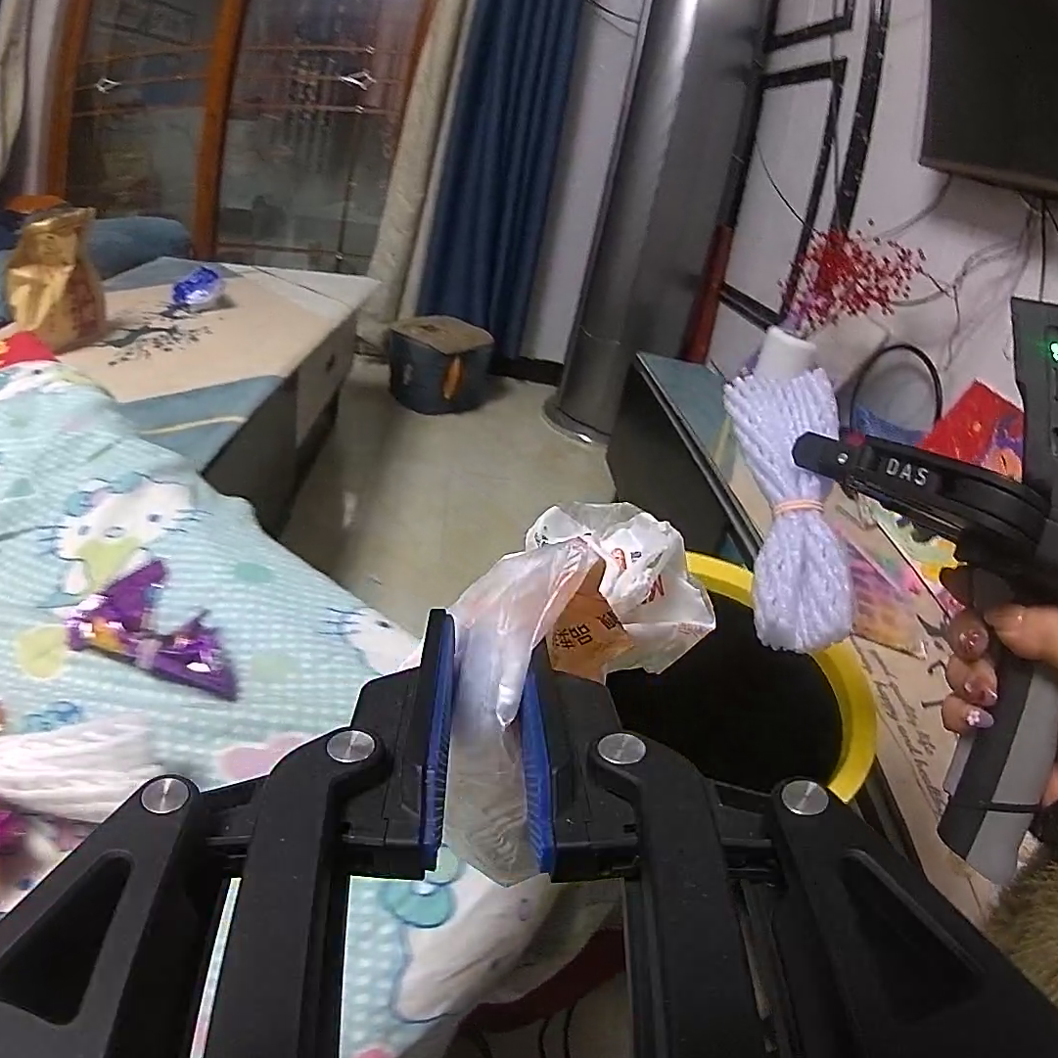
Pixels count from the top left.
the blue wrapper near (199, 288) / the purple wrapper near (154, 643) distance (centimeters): 111.8
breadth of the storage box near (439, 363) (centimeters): 33.0
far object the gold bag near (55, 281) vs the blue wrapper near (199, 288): blue wrapper
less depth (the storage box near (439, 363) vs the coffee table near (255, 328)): coffee table
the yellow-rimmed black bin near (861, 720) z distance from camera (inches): 13.4
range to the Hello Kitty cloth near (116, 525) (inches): 11.7
